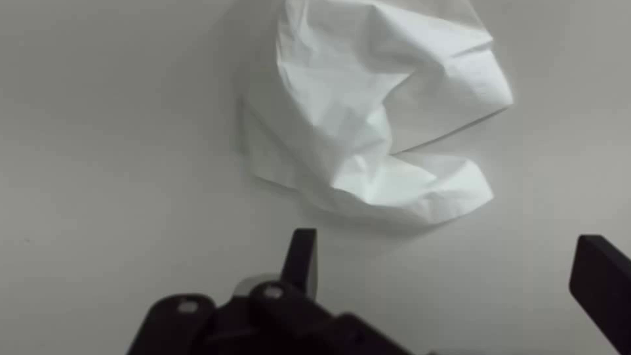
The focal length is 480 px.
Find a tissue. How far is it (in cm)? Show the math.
Location: (368, 95)
Edges: (253, 67), (512, 102)
Apparent size = √((512 − 253)² + (102 − 67)²) = 261 px
Real size ≈ 17.4 cm
Depth = focal length × real size / apparent size = 480 × 17.4 / 261 = 32.0 cm
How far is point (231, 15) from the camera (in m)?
0.32
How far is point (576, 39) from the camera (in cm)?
28.8
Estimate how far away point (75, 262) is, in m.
0.44
